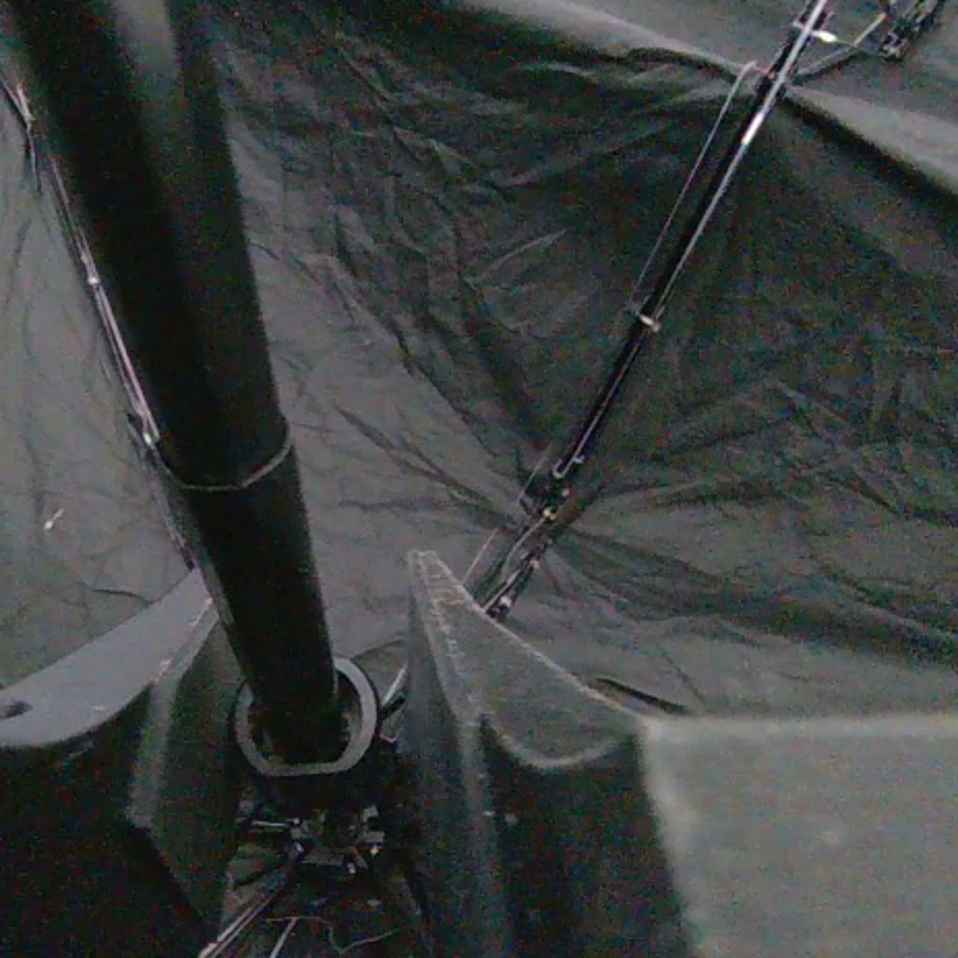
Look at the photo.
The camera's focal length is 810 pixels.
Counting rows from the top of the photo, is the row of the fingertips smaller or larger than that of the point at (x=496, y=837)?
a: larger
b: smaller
b
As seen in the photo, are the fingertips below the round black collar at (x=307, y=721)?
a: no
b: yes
a
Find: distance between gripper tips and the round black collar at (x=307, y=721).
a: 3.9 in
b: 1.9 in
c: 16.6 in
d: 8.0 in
b
